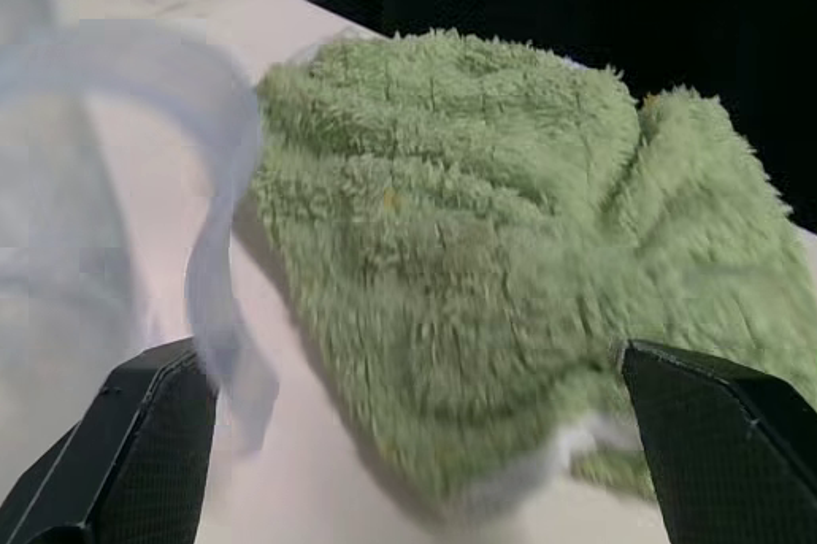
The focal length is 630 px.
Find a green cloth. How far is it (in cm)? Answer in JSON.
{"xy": [510, 260], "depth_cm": 12.6}
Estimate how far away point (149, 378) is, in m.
0.08
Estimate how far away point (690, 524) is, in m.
0.08
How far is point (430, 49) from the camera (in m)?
0.19
